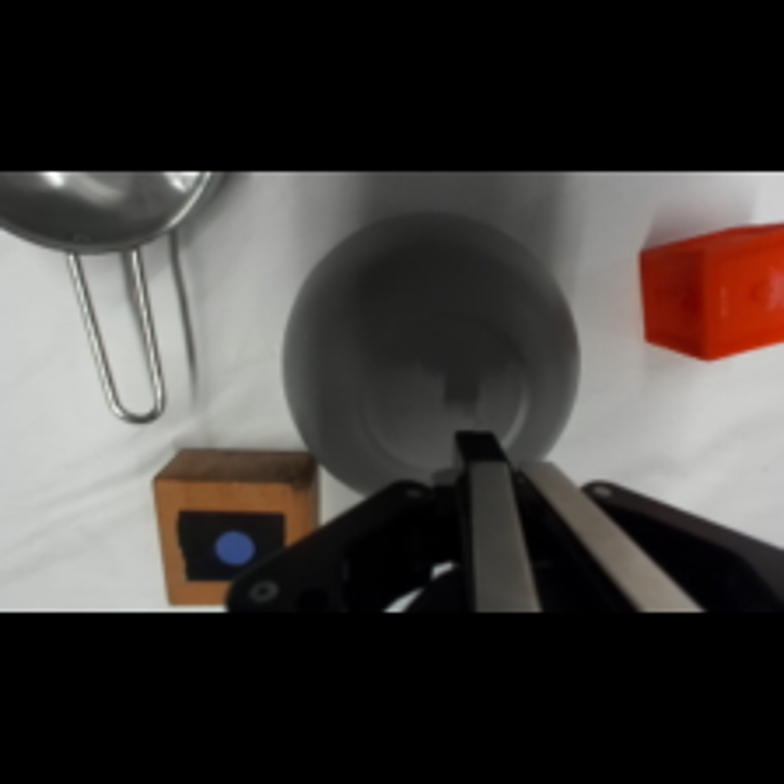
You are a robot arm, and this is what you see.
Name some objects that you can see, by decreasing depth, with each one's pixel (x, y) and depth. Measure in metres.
- wooden block: [215, 509]; 0.248 m
- red plastic block: [719, 295]; 0.213 m
- metal pan: [68, 211]; 0.210 m
- gray bowl: [411, 337]; 0.201 m

